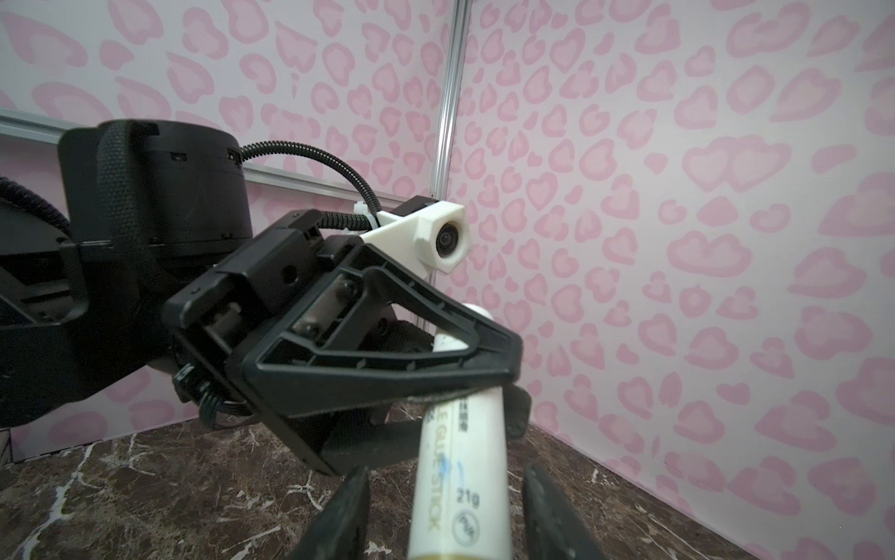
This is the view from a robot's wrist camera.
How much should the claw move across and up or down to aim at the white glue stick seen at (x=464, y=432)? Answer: 0.3 in right; 0.5 in up
